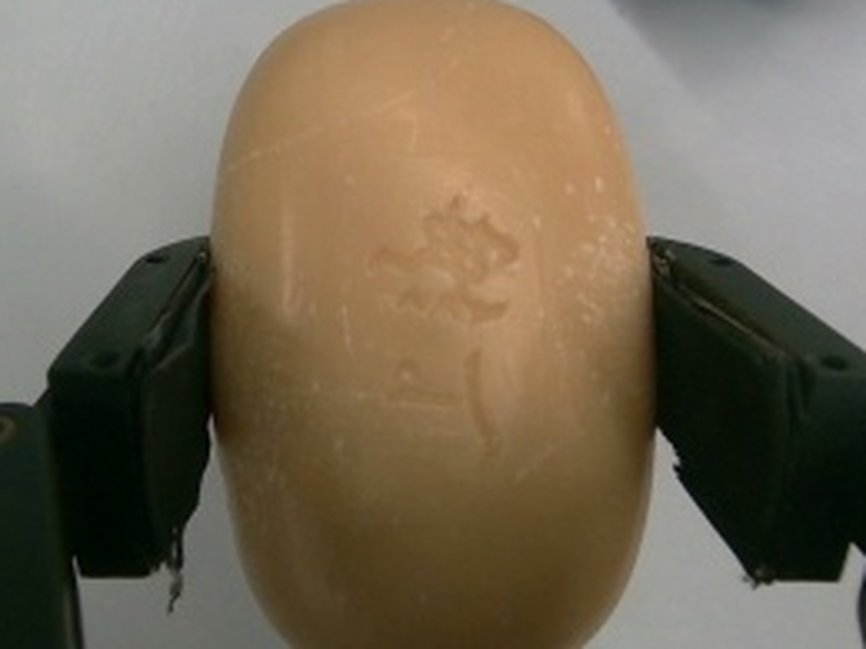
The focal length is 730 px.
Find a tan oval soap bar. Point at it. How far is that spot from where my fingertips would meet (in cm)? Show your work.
Where the fingertips would meet: at (425, 291), depth ≈ 11.2 cm
Tan oval soap bar: at (434, 344), depth ≈ 7.1 cm
Forward = object depth - fingertip depth = 7.1 - 11.2 = -4.1 cm
Right of the fingertips ≈ -0.2 cm
Down from the fingertips ≈ 0.3 cm
Distance = √(forward² + right² + down²) = √((-4.1)² + (-0.2)² + 0.3²) = 4.1 cm
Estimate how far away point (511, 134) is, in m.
0.076
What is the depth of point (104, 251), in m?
0.176
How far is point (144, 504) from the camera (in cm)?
6.8
